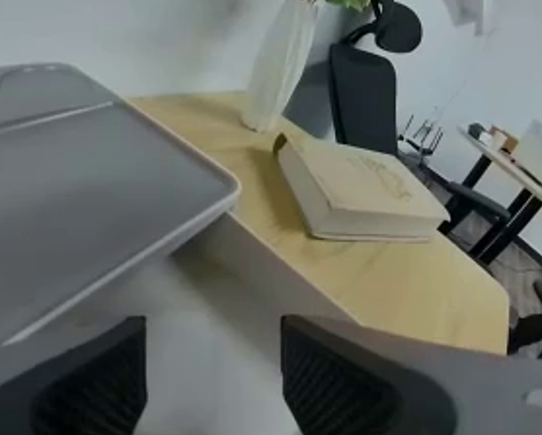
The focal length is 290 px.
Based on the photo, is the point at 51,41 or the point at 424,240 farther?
the point at 424,240

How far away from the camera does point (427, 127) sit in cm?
260.1

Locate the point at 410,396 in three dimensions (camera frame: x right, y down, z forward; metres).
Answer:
(0.027, 0.034, 0.051)

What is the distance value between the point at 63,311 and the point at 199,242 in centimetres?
15.2

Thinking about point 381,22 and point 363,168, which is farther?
point 381,22

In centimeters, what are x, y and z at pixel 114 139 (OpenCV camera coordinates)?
(-12.5, -6.1, 20.8)

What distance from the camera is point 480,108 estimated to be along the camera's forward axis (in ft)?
9.126

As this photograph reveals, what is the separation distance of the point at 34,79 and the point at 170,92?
0.301 meters

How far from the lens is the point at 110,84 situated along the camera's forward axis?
39.4 centimetres

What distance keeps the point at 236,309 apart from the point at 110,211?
0.132 metres

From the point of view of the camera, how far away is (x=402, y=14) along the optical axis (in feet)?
2.568

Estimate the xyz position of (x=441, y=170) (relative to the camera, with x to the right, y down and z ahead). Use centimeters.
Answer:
(188.6, -47.0, 306.4)

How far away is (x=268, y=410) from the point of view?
199mm

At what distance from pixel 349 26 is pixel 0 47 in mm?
922

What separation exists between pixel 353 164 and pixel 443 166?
10.482ft

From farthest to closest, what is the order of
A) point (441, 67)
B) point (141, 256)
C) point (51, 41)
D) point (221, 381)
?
point (441, 67) > point (51, 41) > point (221, 381) > point (141, 256)

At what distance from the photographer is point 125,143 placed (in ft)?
0.690

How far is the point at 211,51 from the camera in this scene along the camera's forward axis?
1.657ft

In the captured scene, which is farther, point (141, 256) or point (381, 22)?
point (381, 22)

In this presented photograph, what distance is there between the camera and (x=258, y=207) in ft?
1.180

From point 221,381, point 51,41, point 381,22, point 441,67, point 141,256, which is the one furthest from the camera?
point 441,67

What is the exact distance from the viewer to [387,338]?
7.5 centimetres

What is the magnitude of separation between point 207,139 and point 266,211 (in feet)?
0.528
